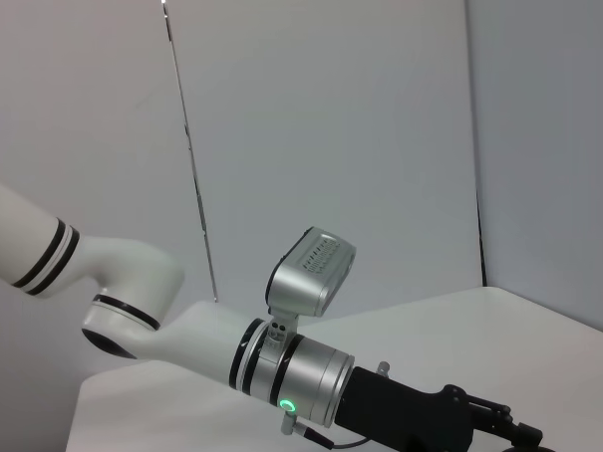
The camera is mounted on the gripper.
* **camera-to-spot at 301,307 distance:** 430 mm
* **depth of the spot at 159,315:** 487 mm
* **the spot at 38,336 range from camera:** 764 mm
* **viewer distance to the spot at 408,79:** 837 mm
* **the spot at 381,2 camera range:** 807 mm
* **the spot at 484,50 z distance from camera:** 820 mm
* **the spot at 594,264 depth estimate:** 701 mm
